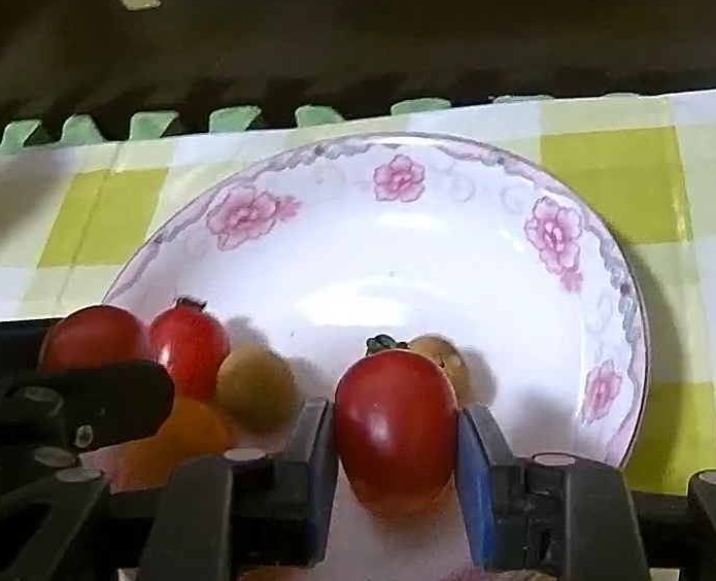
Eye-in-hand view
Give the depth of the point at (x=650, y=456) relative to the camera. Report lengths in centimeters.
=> 22.0 centimeters.
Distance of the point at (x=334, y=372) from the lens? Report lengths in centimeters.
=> 26.0 centimeters.
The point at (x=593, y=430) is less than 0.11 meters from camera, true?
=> No.
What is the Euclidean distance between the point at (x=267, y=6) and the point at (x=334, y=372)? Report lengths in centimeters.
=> 16.8 centimeters.
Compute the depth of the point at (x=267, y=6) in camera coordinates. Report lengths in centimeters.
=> 32.2 centimeters.
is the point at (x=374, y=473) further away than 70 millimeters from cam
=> Yes.
